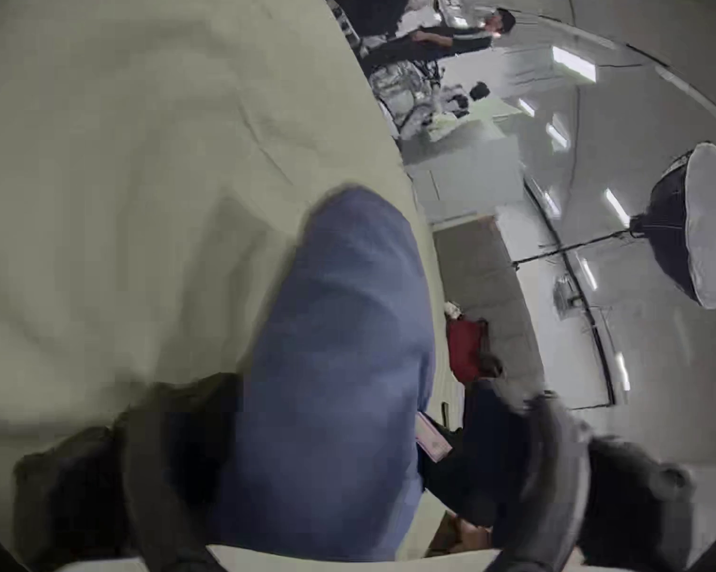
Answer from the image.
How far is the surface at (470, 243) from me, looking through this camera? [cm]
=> 123.6 cm
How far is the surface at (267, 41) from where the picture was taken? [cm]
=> 14.9 cm
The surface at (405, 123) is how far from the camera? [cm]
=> 265.7 cm
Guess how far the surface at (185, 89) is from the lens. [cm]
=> 8.0 cm
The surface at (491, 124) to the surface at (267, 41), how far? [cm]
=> 386.8 cm
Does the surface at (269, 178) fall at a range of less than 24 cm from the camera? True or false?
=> true
